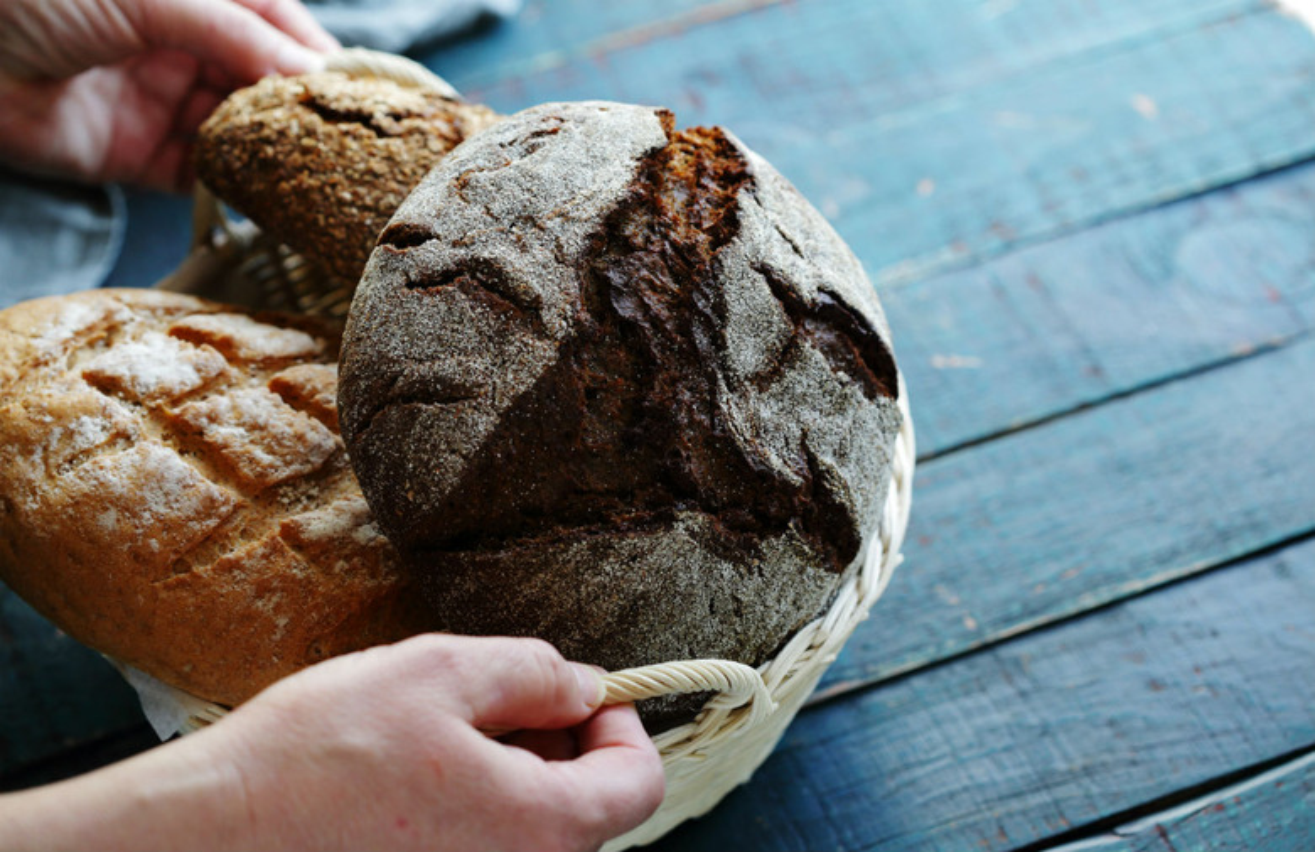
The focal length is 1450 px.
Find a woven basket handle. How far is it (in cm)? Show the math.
Position in the image: (692, 682)
Edges: (602, 679), (769, 690)
Size in pixels = √((769 − 602)² + (690 − 679)²) = 167 px
Actual size ≈ 5.5 cm
Distance from the camera = focal length × actual size / size in pixels = 1450 × 5.5 / 167 = 47.8 cm
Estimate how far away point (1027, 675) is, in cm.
64.4
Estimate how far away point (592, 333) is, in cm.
49.2
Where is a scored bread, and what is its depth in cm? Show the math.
Position in the image: (617, 392)
Edges: (435, 169), (810, 620)
Size in pixels = √((810 − 435)² + (620 − 169)²) = 587 px
Actual size ≈ 20.1 cm
Distance from the camera = focal length × actual size / size in pixels = 1450 × 20.1 / 587 = 49.7 cm
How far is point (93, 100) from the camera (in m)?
0.734
